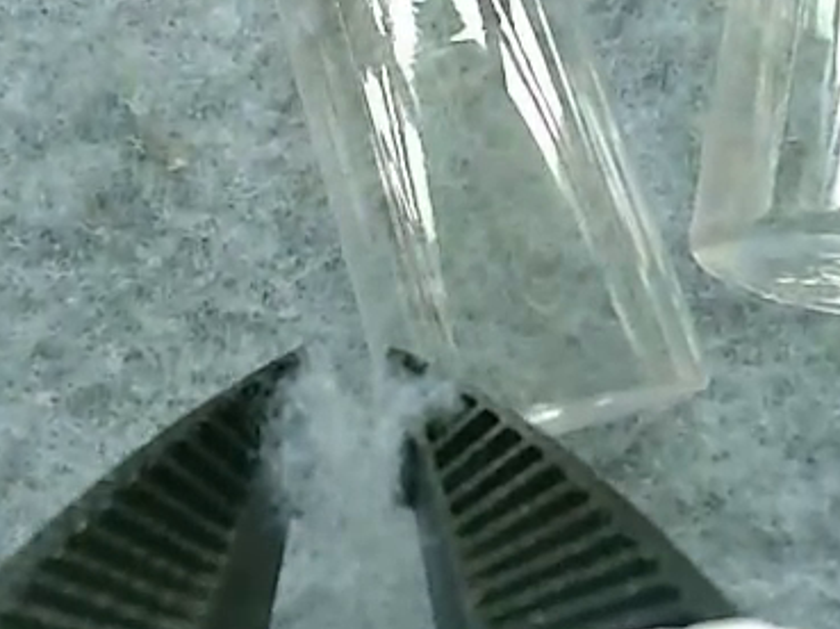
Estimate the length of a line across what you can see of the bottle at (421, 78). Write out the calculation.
True span ≈ 4.8 cm
Opposite edges: (308, 115), (581, 27)
Apparent span = √((581 - 308)² + (115 - 27)²) = 287 px
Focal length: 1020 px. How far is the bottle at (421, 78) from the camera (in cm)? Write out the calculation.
Distance from the camera = focal length × true span / apparent span = 1020 × 4.8 / 287 = 17.1 cm
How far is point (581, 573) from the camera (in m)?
0.092
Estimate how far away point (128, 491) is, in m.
0.105
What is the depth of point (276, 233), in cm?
16.3
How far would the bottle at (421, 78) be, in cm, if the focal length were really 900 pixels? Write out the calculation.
Distance from the camera = focal length × true span / apparent span = 900 × 4.8 / 287 = 15.1 cm
